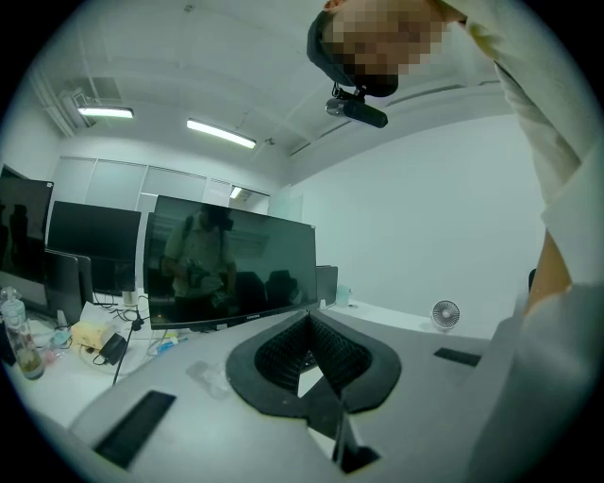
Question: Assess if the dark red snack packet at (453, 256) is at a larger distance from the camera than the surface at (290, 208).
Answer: no dark red snack packet in this image

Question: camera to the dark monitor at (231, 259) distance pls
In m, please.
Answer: about 0.40 m

